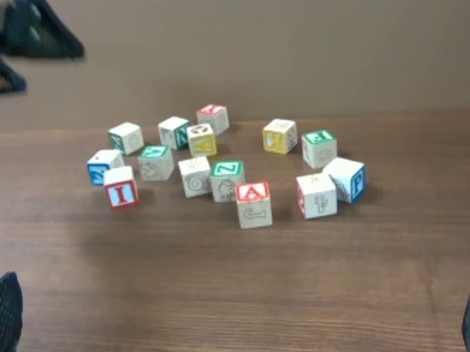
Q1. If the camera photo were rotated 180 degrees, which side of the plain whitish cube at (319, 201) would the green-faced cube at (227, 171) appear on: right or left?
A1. right

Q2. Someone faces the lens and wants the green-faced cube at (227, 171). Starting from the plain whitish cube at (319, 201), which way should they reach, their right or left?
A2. right

